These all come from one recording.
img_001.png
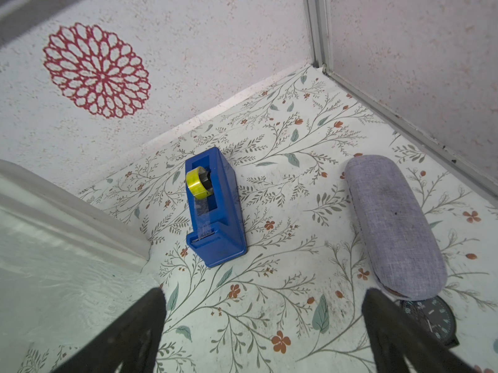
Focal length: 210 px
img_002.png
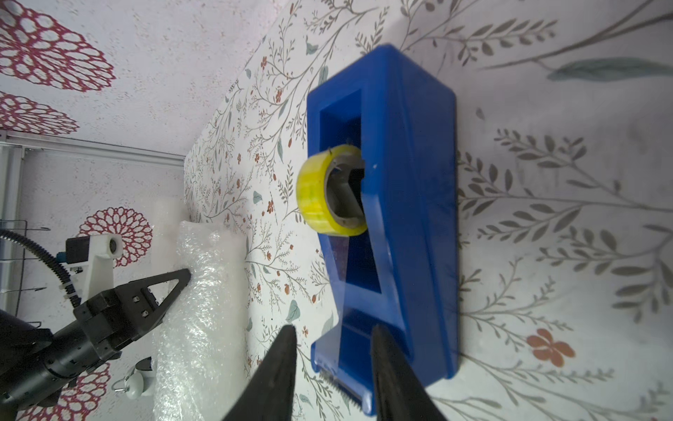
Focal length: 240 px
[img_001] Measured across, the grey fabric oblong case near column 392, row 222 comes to 6.3 centimeters.
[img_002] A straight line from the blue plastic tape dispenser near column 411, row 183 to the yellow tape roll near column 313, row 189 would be 4.4 centimeters long.
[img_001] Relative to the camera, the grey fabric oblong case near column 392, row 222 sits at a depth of 20.1 centimeters.
